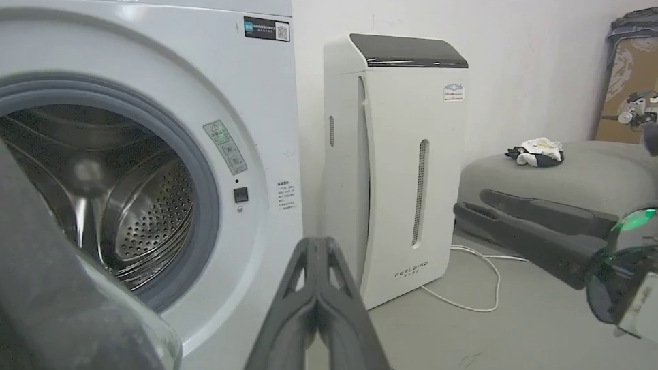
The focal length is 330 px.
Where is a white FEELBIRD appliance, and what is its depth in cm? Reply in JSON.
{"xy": [395, 76], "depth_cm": 78.7}
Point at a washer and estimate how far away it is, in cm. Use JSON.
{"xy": [86, 66], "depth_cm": 36.4}
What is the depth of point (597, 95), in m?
2.029
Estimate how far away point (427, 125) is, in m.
0.879
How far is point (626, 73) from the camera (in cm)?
191.9
